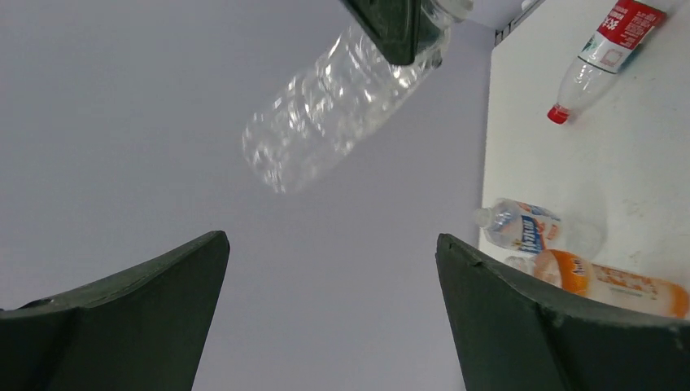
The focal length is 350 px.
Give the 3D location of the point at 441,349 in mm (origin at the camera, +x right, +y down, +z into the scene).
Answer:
(208, 317, 742)

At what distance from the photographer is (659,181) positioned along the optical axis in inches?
18.02

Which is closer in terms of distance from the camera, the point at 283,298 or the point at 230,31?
the point at 283,298

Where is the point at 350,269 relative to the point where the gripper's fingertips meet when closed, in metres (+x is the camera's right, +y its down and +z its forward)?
(0.020, 0.125, 0.575)

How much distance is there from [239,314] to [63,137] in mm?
448

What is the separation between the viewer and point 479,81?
920mm

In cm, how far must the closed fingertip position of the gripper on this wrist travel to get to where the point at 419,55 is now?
11.8

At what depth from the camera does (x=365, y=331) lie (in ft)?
2.321

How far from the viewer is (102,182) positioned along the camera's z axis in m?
0.626

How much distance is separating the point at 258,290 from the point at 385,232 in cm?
28.7

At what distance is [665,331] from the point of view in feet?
0.143

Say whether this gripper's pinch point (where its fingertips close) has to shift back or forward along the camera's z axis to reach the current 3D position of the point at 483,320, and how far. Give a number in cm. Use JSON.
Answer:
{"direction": "back", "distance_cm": 5.1}

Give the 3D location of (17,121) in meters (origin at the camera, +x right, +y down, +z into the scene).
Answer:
(-0.566, -0.136, 0.605)

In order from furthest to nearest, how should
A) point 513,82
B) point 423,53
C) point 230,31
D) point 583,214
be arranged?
point 513,82 > point 230,31 > point 583,214 > point 423,53

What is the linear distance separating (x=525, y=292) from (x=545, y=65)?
31.53 inches

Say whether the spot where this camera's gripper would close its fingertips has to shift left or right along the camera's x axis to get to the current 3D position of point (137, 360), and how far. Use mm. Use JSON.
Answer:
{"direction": "left", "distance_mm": 45}

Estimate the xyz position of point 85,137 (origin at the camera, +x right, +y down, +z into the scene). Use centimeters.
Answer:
(-46.9, -11.4, 63.5)

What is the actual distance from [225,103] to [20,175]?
36.9 cm

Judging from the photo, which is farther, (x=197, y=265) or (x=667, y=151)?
(x=667, y=151)

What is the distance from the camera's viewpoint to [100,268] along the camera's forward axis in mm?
602

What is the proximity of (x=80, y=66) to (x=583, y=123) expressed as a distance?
0.917 metres

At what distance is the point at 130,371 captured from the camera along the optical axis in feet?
0.272

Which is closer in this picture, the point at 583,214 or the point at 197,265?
the point at 197,265

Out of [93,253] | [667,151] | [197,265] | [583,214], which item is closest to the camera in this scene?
[197,265]

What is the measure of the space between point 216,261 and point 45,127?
0.696m

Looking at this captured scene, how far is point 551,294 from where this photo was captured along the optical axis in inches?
3.27

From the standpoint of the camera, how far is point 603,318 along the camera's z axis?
62 millimetres
